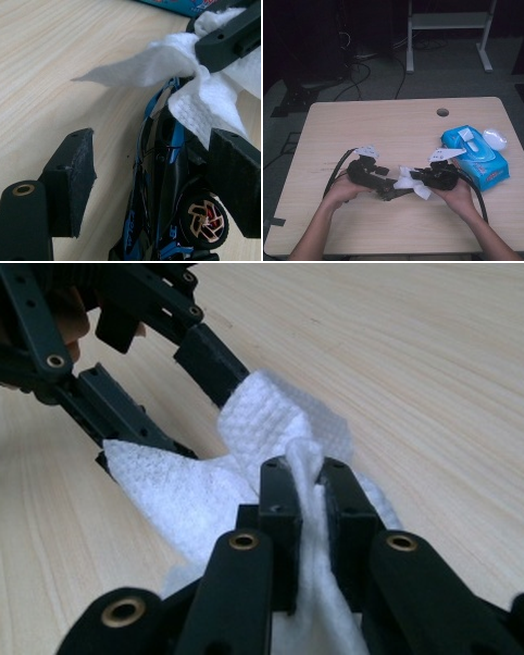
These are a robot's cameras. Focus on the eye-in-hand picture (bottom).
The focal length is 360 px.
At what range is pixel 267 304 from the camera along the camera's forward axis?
0.351 meters

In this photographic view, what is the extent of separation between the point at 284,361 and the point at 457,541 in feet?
0.597

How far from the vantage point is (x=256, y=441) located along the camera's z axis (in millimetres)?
121

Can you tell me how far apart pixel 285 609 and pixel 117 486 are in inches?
7.13

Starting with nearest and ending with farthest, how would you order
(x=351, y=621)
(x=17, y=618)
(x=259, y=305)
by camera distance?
(x=351, y=621)
(x=17, y=618)
(x=259, y=305)

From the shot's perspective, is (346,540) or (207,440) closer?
(346,540)

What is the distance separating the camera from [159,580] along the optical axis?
181 mm

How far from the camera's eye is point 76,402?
0.127 m

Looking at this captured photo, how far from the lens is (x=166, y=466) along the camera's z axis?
0.108 m

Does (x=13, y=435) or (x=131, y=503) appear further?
(x=13, y=435)

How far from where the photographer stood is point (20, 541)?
0.213 m

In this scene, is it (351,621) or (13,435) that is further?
(13,435)

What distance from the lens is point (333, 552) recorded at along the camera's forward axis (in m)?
0.080

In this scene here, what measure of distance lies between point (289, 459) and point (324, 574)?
1.38 inches

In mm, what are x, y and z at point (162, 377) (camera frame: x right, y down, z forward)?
(-83, -68, 298)

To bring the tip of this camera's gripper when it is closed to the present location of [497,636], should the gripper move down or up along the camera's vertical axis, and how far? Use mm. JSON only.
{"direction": "down", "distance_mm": 16}

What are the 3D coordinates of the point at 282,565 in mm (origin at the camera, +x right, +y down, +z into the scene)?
(4, 23, 76)

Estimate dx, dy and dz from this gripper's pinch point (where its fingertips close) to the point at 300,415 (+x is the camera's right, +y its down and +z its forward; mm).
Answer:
(2, -20, 1)

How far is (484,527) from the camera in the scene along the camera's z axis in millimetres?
169

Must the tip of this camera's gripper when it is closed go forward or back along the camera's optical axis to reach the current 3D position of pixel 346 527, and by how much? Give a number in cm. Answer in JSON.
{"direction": "back", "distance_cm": 3.8}

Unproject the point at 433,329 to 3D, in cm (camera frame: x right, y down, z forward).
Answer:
(13.5, -10.3, 27.7)

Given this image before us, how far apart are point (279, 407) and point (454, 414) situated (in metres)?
0.154

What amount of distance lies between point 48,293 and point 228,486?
0.427 ft

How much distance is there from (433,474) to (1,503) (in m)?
0.271

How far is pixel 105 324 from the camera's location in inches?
6.94

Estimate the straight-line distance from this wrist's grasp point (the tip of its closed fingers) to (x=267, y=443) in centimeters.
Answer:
1.6

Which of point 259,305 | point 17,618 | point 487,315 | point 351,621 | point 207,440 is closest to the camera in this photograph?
point 351,621
